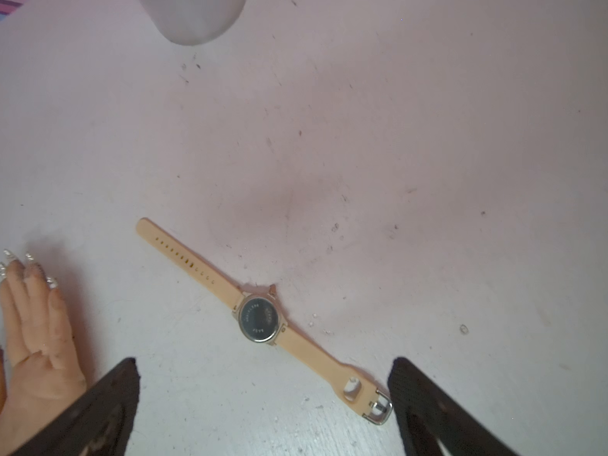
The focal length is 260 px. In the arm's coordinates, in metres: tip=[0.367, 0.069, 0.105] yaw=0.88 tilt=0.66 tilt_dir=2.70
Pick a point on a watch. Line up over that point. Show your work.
Watch: at (258, 319)
Spot straight below the gripper: (297, 323)
Gap right in the image ≈ -0.027 m
Gap up in the image ≈ 0.003 m
Image right, in the arm's axes = (cos(yaw), sin(yaw)) = (cos(0.88), sin(0.88)) = (0.637, 0.771)
Image up, in the arm's axes = (-sin(yaw), cos(yaw)) = (-0.771, 0.637)
Move = gap right × image right + gap up × image up = -0.027 × (0.637, 0.771) + 0.003 × (-0.771, 0.637) = (-0.020, -0.019) m
Target = tip + move = (0.367, 0.069) + (-0.020, -0.019) = (0.347, 0.050) m
Length of the move = √((-0.020)² + (-0.019)²) = 0.028 m
Already lined up (within 0.02 m)? 0.028 ≥ 0.02, so no
